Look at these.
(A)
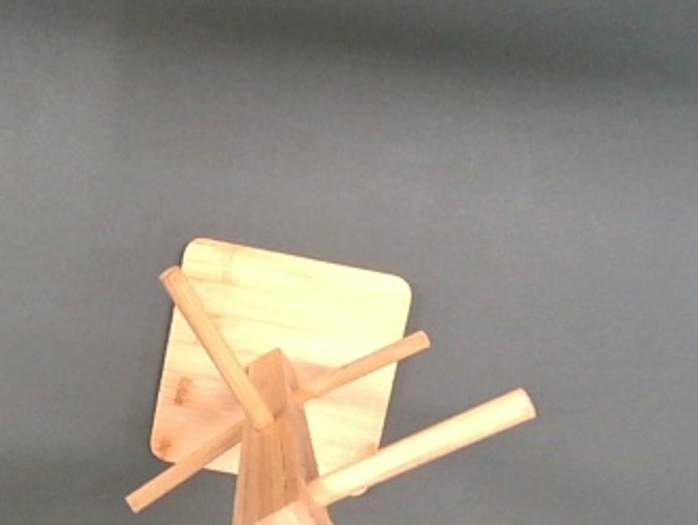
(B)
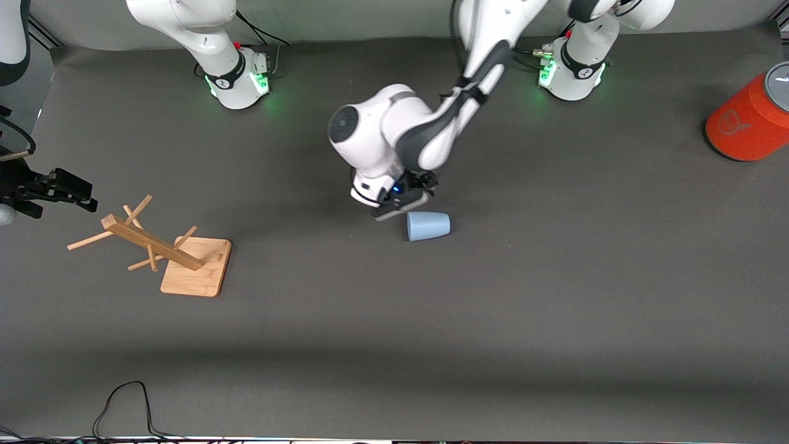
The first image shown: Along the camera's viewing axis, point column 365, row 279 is 59 centimeters out.
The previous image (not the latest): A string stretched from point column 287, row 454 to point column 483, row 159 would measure 36 centimeters.
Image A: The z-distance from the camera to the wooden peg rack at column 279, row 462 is 29 centimeters.
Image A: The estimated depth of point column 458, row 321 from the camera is 61 centimeters.
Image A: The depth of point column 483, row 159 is 61 centimeters.
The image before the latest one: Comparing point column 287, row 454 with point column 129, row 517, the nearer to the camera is point column 287, row 454.
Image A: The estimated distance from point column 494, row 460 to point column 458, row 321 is 11 centimeters.
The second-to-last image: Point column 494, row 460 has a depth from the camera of 61 centimeters.
